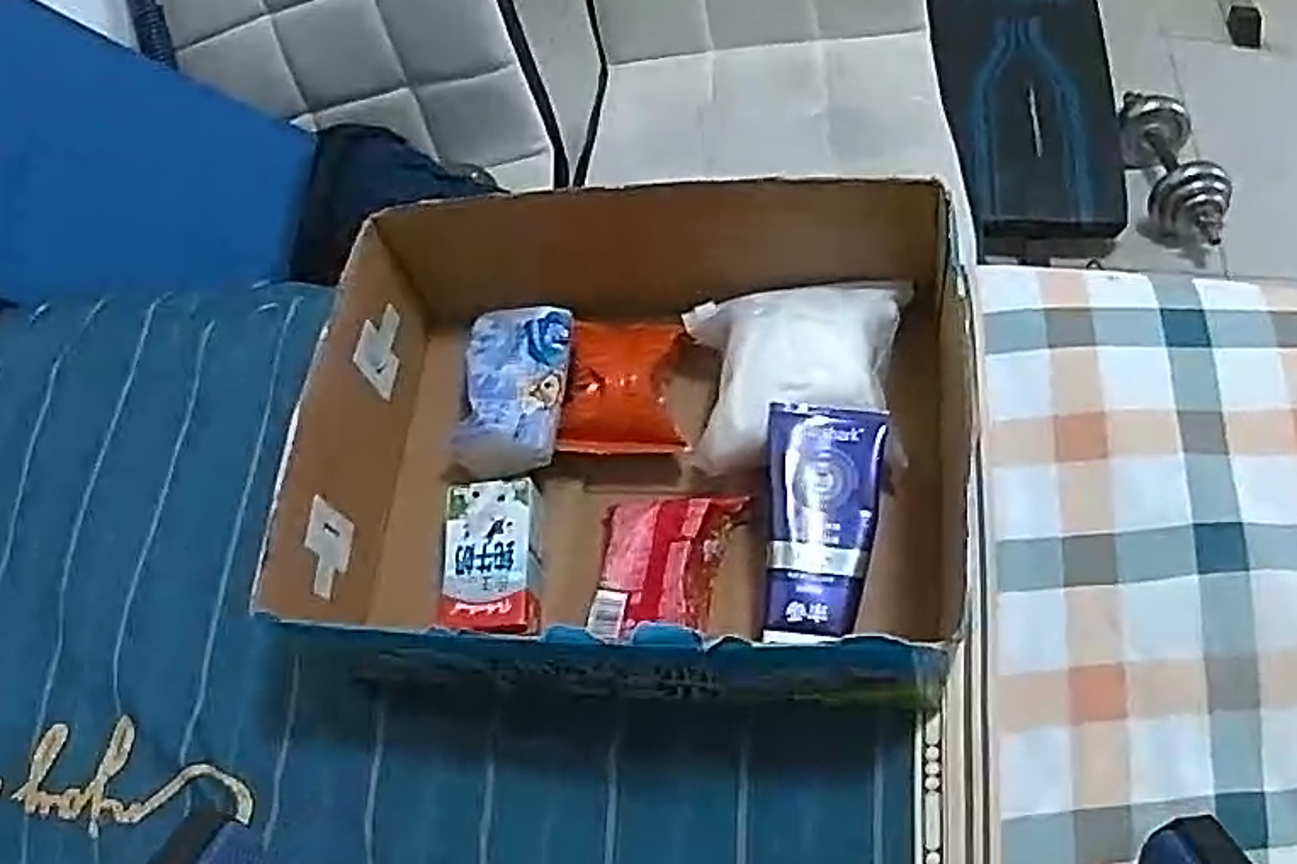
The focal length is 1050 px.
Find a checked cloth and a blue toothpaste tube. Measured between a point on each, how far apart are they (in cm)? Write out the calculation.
Checked cloth: at (1248, 591), depth ≈ 53.5 cm
Blue toothpaste tube: at (823, 453), depth ≈ 53.8 cm
Gap in the image plane ≈ 25.8 cm
Depth gap = 53.8 − 53.5 = 0.3 cm
Straight-line distance = √(gap in the image plane² + depth gap²) = √(25.8² + 0.3²) = 25.8 cm
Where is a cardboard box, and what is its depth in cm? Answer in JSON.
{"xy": [351, 568], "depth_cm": 59.8}
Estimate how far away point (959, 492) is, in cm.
48.1
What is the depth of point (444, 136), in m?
1.20
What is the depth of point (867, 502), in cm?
54.1
